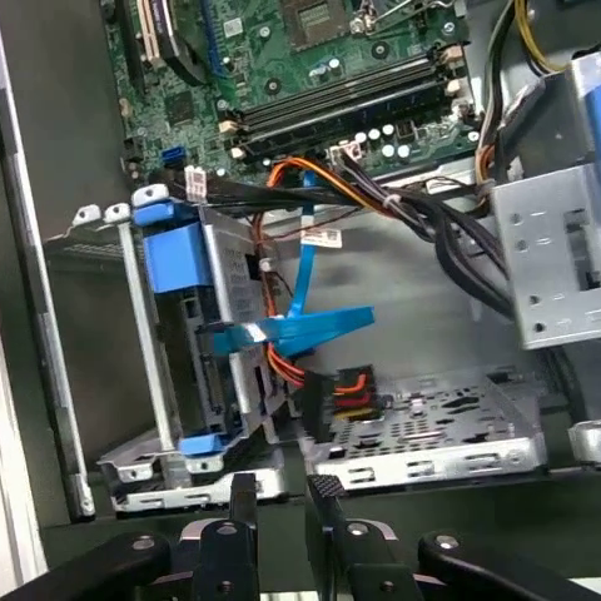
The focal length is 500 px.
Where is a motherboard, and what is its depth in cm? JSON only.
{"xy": [233, 87], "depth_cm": 36.2}
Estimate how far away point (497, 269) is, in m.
0.23
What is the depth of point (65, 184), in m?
0.29
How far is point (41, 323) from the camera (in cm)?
23.4
